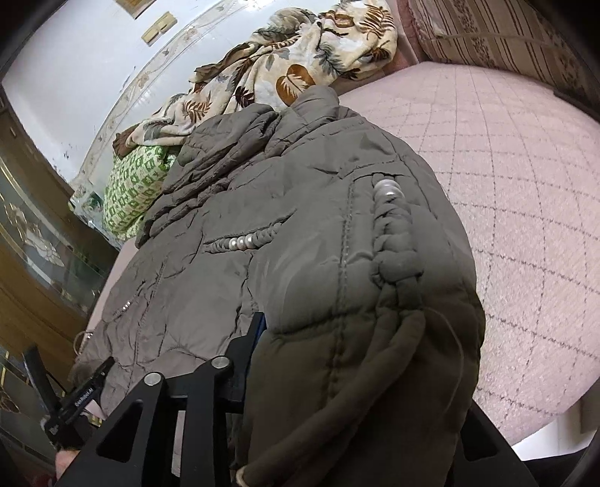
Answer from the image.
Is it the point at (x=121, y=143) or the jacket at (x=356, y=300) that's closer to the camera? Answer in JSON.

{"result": "jacket at (x=356, y=300)"}

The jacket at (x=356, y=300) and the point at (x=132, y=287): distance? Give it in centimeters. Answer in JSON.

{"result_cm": 35.1}

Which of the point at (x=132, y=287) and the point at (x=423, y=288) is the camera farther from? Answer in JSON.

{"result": "point at (x=132, y=287)"}

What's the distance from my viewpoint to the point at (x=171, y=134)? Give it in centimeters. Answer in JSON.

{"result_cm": 56.7}

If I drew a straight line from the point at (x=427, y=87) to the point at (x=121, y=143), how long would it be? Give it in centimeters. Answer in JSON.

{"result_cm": 106.9}

